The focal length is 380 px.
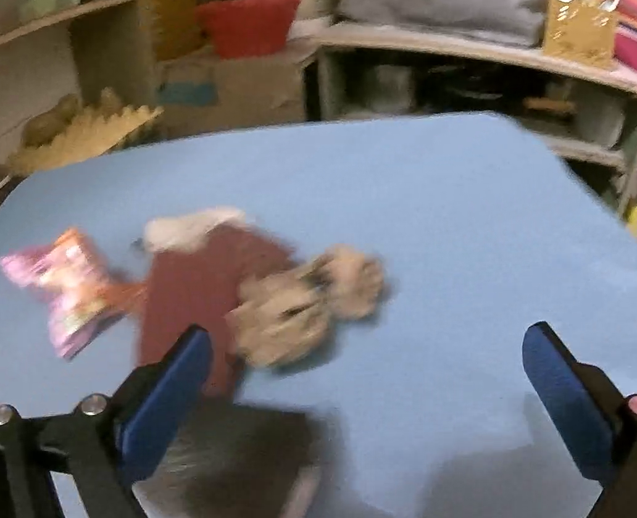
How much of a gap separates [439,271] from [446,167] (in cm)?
15.6

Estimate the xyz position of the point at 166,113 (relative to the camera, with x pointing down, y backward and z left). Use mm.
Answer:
(-312, -762, 350)

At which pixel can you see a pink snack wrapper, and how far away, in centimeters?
[68,291], 23.6 centimeters

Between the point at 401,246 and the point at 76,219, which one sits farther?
the point at 76,219

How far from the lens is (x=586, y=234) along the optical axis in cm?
27.7

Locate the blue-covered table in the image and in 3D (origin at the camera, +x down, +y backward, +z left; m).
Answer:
(462, 204), at (-0.049, -0.325, -0.130)

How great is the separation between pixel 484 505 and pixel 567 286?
6.87 inches

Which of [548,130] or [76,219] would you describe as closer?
[76,219]

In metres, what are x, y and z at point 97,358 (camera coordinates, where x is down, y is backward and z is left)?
(0.072, -0.226, 0.154)

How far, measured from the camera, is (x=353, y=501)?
15.8 centimetres

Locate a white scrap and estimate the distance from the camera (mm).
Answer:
(192, 222), 285 mm

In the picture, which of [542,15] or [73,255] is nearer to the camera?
[73,255]

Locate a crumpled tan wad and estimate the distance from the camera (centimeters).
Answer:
[302, 309], 20.6 centimeters

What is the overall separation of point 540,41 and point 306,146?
0.61 metres

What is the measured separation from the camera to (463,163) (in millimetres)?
375

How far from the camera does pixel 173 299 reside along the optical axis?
8.30 inches

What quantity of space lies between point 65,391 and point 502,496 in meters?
0.27

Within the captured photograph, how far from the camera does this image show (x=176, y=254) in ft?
0.73

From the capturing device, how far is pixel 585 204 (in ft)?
1.01

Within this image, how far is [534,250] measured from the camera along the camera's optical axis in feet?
0.89

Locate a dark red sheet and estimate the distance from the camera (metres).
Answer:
(197,291), 0.213 metres

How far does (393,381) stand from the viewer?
0.21 m
